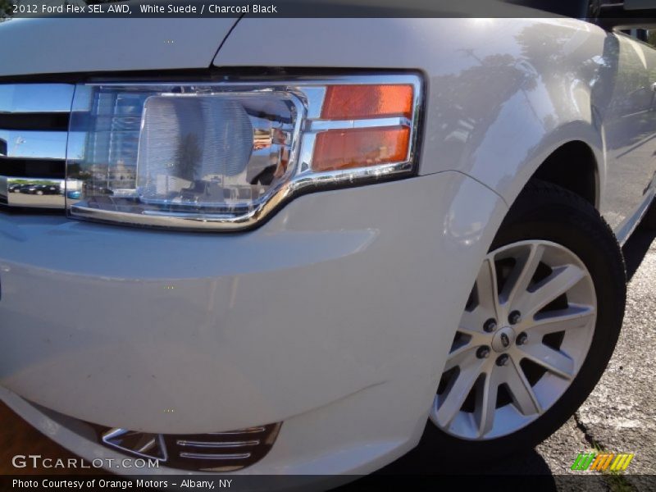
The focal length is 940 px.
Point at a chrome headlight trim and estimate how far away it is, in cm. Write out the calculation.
Pixel: (300, 150)
Endpoints: (69, 211), (421, 108)
Apparent size = sqrt((421 - 69)**2 + (211 - 108)**2) = 367 px
True size ~ 46.1 cm
Depth = focal length * true size / apparent size = 940 * 46.1 / 367 = 118.1 cm
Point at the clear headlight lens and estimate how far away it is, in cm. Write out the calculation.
Pixel: (230, 147)
Endpoints: (68, 166), (417, 120)
Apparent size = sqrt((417 - 68)**2 + (166 - 120)**2) = 352 px
True size ~ 44.6 cm
Depth = focal length * true size / apparent size = 940 * 44.6 / 352 = 119.1 cm
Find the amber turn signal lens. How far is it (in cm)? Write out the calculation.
Pixel: (360, 148)
Endpoints: (314, 154), (408, 141)
Apparent size = sqrt((408 - 314)**2 + (154 - 141)**2) = 95 px
True size ~ 12.1 cm
Depth = focal length * true size / apparent size = 940 * 12.1 / 95 = 119.7 cm
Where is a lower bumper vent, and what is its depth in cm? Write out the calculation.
Pixel: (196, 448)
Endpoints: (99, 441), (270, 449)
Apparent size = sqrt((270 - 99)**2 + (449 - 441)**2) = 171 px
True size ~ 23.1 cm
Depth = focal length * true size / apparent size = 940 * 23.1 / 171 = 127.0 cm
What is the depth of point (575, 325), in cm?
154.1
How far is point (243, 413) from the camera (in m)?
1.20
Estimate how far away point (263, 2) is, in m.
1.28
